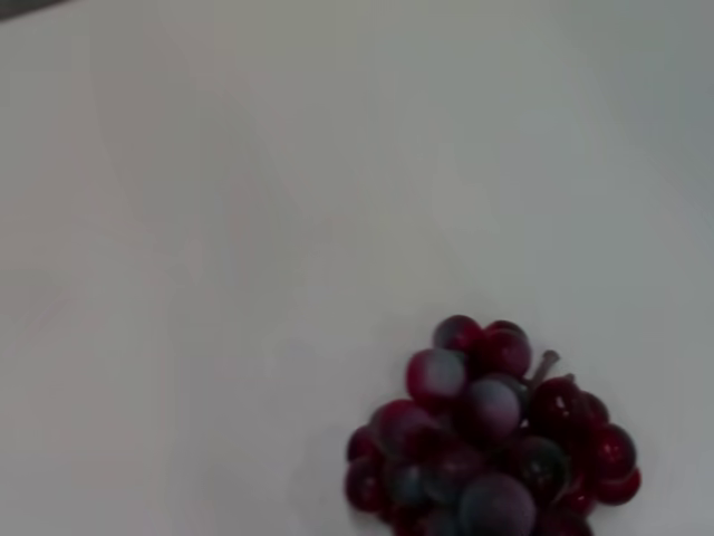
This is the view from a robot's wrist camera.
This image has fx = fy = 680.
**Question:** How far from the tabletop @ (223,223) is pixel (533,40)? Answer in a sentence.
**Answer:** The distance is about 185 millimetres.

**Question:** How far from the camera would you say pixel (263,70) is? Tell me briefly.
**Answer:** 363 millimetres.

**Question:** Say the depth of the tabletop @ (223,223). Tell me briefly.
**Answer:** Depth: 318 millimetres.

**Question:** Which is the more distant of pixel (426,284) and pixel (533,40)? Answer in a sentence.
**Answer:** Pixel (533,40) is more distant.

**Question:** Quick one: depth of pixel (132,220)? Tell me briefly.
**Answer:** Approximately 324 millimetres.

